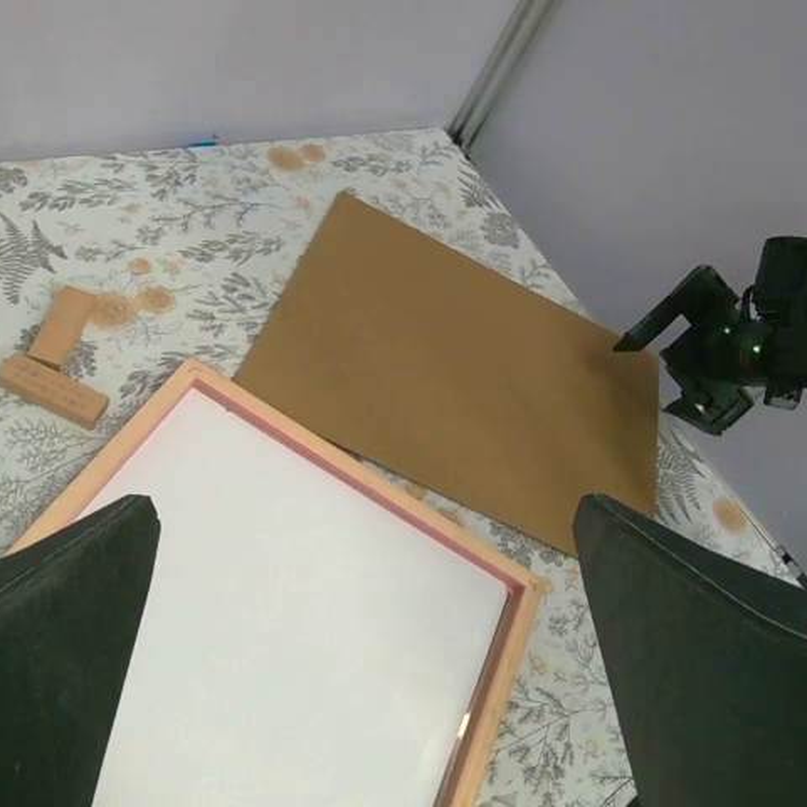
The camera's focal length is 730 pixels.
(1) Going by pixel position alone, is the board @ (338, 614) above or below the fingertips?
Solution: In the image, the board @ (338, 614) is below the fingertips.
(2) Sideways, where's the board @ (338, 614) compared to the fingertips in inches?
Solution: Approximately 1.1 in left.
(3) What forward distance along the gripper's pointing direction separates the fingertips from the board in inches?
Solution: About 5.5 in.
